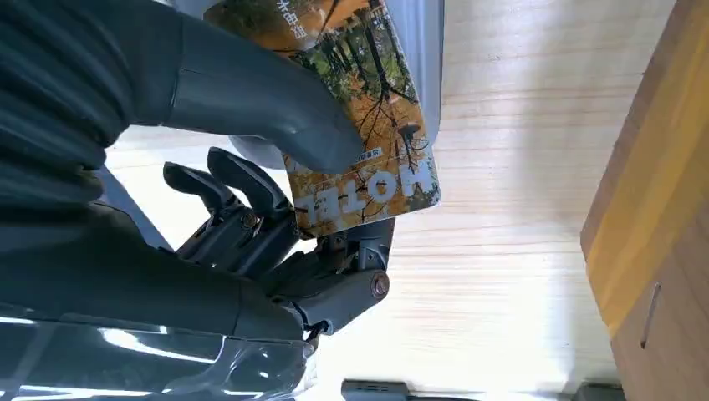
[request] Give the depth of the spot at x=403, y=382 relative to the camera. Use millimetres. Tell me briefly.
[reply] 366 millimetres from the camera.
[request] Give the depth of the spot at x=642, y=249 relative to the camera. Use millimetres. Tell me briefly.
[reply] 135 millimetres from the camera.
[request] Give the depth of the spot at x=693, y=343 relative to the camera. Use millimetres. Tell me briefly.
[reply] 107 millimetres from the camera.
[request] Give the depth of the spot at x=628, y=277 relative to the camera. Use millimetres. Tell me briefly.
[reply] 145 millimetres from the camera.
